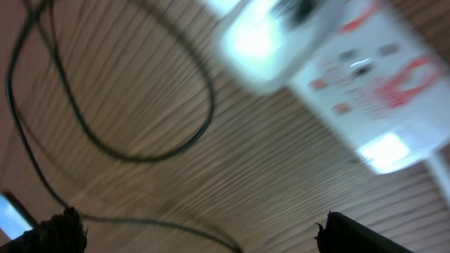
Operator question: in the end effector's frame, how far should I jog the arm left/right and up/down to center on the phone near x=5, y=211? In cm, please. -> You'd move 30.1 centimeters left and 18.2 centimeters down.
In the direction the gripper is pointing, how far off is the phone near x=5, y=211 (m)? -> 0.204 meters in the pointing direction.
